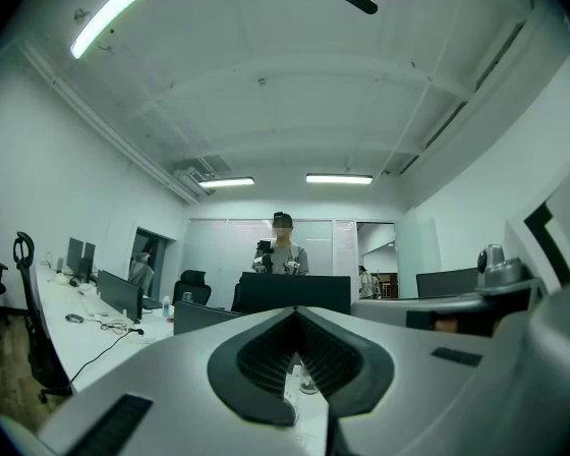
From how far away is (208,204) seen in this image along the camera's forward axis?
363.3cm

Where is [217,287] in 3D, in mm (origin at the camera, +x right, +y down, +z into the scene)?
(-1425, 1238, 2957)

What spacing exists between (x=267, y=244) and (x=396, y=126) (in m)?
2.900

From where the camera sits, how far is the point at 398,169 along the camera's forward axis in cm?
307.5

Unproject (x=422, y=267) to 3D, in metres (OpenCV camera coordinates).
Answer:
(2.176, 0.611, 1.874)

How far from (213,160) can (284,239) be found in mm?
3022

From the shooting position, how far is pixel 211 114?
2.141m

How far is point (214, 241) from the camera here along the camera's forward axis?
3.292 metres

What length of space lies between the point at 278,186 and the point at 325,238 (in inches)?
62.26

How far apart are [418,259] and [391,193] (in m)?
1.702

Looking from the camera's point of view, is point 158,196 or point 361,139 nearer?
point 361,139

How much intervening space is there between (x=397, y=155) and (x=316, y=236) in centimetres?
251.6

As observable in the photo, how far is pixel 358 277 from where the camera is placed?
265.4 cm

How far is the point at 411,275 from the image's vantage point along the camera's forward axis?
2.167m

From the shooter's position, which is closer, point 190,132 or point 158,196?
point 190,132

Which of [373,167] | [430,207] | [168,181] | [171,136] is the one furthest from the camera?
[373,167]

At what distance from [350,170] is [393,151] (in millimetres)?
1375

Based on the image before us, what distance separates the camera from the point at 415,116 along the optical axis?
1.727 m

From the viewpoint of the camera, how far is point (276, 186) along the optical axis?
3477 millimetres

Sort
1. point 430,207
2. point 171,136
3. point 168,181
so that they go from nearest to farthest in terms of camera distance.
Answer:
point 430,207, point 171,136, point 168,181

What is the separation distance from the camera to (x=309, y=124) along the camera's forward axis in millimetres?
2344

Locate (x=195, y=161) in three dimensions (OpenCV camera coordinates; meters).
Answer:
(-2.084, -1.563, 3.186)

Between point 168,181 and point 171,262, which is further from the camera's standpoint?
point 171,262
